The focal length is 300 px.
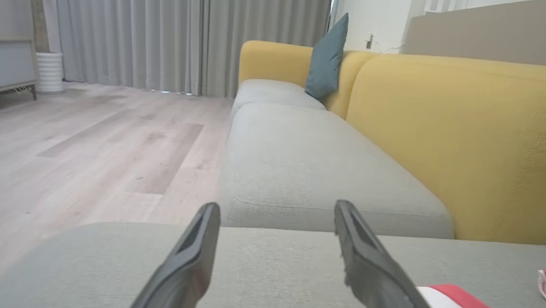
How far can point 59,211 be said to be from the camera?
1.052 metres

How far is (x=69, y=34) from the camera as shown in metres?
3.405

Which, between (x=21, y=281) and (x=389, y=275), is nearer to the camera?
(x=389, y=275)

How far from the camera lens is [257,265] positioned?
0.365 m

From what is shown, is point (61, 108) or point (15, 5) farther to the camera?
point (15, 5)

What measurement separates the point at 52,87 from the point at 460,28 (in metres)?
3.292

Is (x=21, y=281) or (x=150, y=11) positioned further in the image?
(x=150, y=11)

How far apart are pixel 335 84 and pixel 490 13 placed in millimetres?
820

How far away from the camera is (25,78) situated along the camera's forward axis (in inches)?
93.99

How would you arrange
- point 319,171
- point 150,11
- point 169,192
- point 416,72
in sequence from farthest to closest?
point 150,11 → point 169,192 → point 416,72 → point 319,171

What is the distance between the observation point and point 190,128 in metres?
2.238

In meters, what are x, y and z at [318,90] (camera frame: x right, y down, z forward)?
(0.293, -0.403, 1.933)

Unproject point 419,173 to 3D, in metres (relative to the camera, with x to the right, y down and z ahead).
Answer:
(0.445, 0.060, 0.886)

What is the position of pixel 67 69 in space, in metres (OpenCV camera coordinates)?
(-2.407, -0.984, 3.516)

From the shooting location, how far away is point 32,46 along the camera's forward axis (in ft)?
8.074

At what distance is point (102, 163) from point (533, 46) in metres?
1.813

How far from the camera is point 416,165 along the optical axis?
90.9 cm

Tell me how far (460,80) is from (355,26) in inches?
80.75

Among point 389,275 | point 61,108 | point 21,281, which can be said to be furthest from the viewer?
point 61,108

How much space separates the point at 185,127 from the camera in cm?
225.3

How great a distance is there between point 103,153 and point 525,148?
1.766m

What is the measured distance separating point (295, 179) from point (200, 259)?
1.989ft

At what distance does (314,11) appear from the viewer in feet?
11.558
